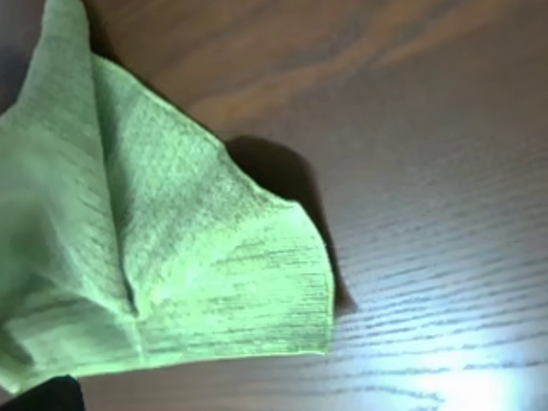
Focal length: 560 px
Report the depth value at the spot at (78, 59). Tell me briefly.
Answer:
34.5 cm or so.
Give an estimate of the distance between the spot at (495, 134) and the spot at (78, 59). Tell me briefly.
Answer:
~24.4 cm
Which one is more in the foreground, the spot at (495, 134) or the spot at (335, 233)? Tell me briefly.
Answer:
Should be the spot at (495, 134).
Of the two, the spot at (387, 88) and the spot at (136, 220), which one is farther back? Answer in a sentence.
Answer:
It's the spot at (136, 220).
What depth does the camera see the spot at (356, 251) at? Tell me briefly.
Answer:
Around 29.6 cm.
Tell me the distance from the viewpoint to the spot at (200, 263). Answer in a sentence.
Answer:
I'd estimate 33.7 cm.
